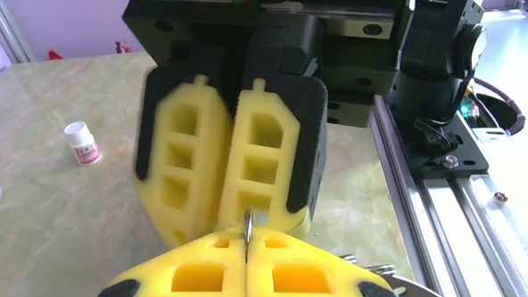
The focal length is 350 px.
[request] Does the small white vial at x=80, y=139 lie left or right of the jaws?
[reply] left
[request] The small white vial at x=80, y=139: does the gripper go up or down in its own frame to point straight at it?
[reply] down
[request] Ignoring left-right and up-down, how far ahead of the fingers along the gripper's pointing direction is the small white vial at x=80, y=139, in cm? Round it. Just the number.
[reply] 28
